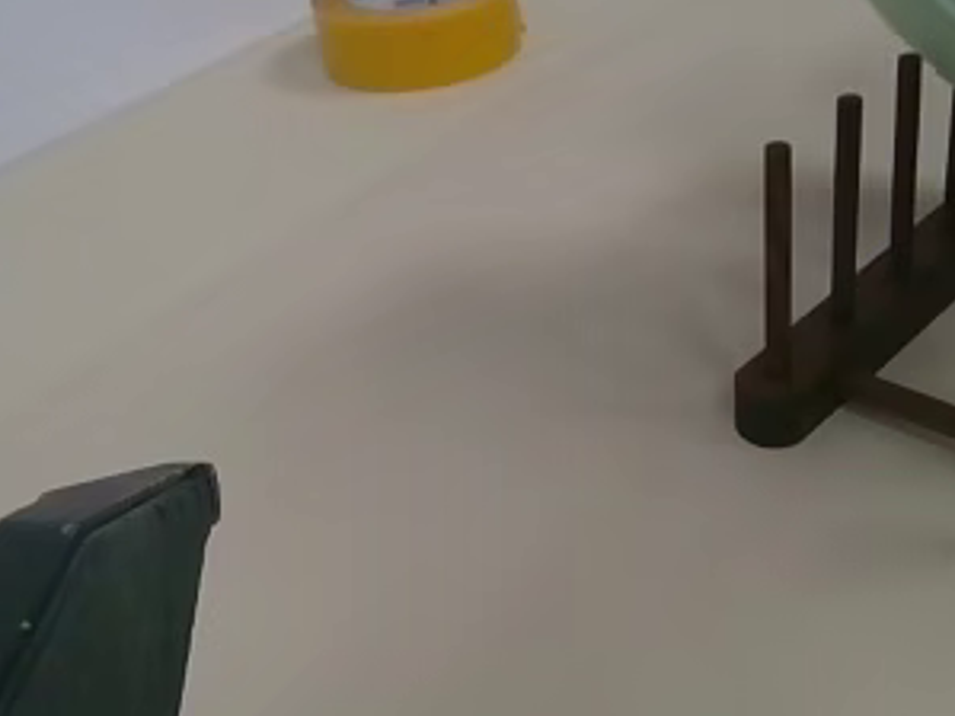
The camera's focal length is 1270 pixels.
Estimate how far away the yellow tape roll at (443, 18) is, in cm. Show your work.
True size ≈ 10.1 cm
Edges: (316, 37), (519, 8)
Size in the image = √((519 - 316)² + (37 - 8)²) = 205 px
Depth = focal length × true size / size in the image = 1270 × 10.1 / 205 = 62.6 cm
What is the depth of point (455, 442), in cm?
38.6
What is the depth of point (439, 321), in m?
0.44
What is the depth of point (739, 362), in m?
0.40
